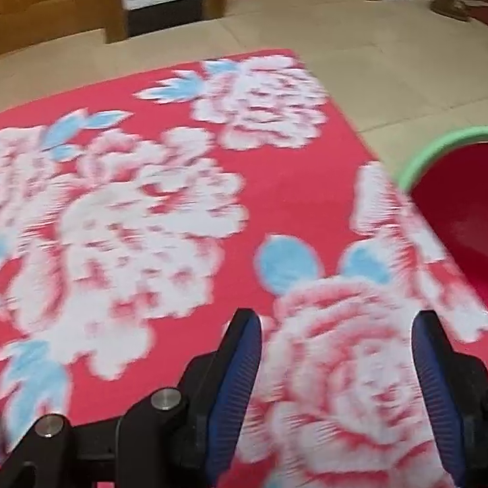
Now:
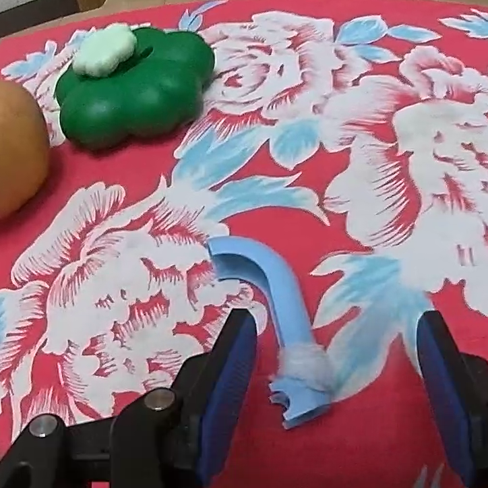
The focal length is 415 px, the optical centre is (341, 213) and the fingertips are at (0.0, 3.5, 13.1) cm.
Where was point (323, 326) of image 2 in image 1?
[0, 398]
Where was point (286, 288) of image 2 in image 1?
out of view
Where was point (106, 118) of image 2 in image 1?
out of view
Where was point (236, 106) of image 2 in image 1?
out of view
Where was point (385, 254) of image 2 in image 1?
[40, 337]
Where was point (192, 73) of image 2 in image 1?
out of view
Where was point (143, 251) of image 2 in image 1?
out of view
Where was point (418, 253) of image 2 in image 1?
[61, 333]
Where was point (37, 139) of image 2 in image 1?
out of view
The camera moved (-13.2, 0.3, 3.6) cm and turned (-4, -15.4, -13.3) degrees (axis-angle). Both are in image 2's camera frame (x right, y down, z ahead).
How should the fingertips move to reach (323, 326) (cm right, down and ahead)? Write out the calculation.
In image 1: (0, 398)
Lens distortion: too large to triangulate
Depth ~ 14.6 cm
Right of the camera = (x - centre x) * depth / focal length = (323 - 341) * 14.6 / 415 = -0.6 cm
Down from the camera = (y - centre y) * depth / focal length = (326 - 213) * 14.6 / 415 = 4.0 cm
Offset = (right, down, depth) - fingertips = (-0.6, 4.0, 14.6) - (0.0, 3.5, 13.1) = (-0.6, 0.5, 1.5) cm
Would closing now pinch that exact spot? maybe
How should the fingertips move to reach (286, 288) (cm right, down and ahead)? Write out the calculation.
In image 1: out of view, so can't triangulate
Depth ~ 13.6 cm
Right of the camera = (x - centre x) * depth / focal length = (286 - 341) * 13.6 / 415 = -1.8 cm
Down from the camera = (y - centre y) * depth / focal length = (288 - 213) * 13.6 / 415 = 2.5 cm
Offset = (right, down, depth) - fingertips = (-1.8, 2.5, 13.6) - (0.0, 3.5, 13.1) = (-1.8, -1.0, 0.5) cm
Would closing now pinch that exact spot? maybe
